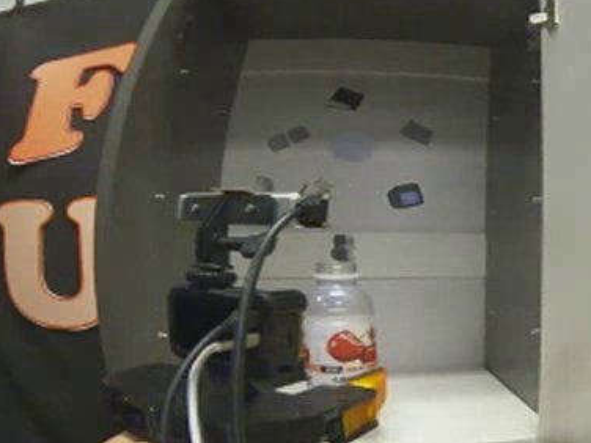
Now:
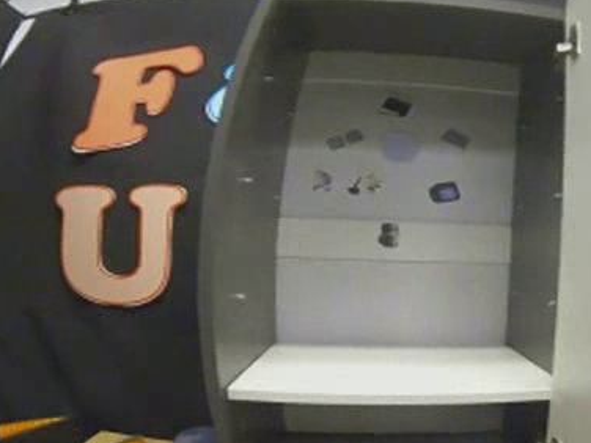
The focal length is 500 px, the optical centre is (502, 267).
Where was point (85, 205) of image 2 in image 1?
[24, 221]
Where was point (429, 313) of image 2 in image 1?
[396, 336]
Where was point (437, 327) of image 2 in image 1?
[406, 352]
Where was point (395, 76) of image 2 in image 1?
[345, 64]
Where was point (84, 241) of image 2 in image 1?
[25, 260]
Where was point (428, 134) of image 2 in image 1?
[384, 129]
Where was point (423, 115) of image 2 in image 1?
[378, 107]
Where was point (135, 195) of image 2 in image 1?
[73, 209]
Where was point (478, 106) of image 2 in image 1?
[442, 94]
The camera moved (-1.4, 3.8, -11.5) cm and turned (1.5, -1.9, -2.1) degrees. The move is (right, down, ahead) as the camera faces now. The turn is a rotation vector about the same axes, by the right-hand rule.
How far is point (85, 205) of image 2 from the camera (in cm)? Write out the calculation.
Match in image 1: (24, 221)
Lens distortion: too large to triangulate
Depth by eye ≈ 74.2 cm
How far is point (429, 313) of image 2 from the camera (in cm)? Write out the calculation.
Match in image 1: (396, 336)
Lens distortion: too large to triangulate
Depth by eye ≈ 80.6 cm
